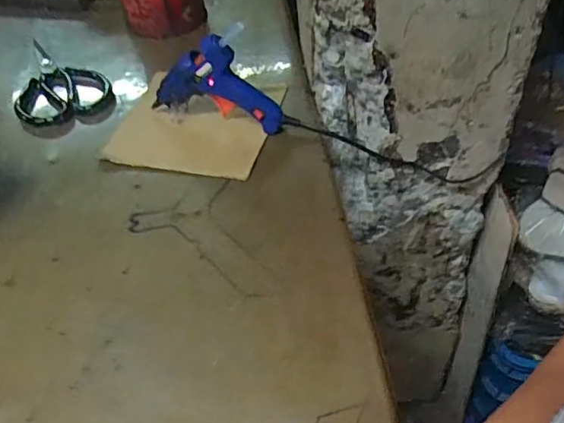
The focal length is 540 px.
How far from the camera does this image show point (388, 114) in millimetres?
548

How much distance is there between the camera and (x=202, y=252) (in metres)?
0.48

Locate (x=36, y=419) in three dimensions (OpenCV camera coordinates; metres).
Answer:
(-0.170, 0.146, 0.378)

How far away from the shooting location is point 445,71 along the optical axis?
0.52 m

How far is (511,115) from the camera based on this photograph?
1.815 ft

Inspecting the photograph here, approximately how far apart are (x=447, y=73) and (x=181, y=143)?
10.99 inches

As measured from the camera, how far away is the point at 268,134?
0.58 metres

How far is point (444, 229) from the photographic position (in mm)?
680

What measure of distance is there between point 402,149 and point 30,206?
0.37m

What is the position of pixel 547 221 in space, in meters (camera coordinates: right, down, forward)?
(0.365, 0.013, 0.704)

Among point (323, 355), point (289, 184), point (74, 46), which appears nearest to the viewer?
point (323, 355)

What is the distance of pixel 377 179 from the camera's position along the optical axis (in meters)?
0.61

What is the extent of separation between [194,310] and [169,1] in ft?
1.52

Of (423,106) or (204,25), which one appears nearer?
(423,106)

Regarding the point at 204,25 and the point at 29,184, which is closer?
the point at 29,184

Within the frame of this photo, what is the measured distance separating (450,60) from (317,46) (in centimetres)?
14.0

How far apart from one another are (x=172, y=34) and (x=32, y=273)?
413 millimetres

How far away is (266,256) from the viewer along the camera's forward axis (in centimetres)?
46.4

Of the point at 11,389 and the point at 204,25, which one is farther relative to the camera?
the point at 204,25

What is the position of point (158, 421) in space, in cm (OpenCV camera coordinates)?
(-8.5, 14.8, 37.0)

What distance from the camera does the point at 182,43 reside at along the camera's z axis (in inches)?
31.12

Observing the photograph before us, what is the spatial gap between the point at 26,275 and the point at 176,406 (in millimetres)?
194

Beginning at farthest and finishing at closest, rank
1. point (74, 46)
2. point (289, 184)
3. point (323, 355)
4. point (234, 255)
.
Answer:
point (74, 46) > point (289, 184) > point (234, 255) > point (323, 355)
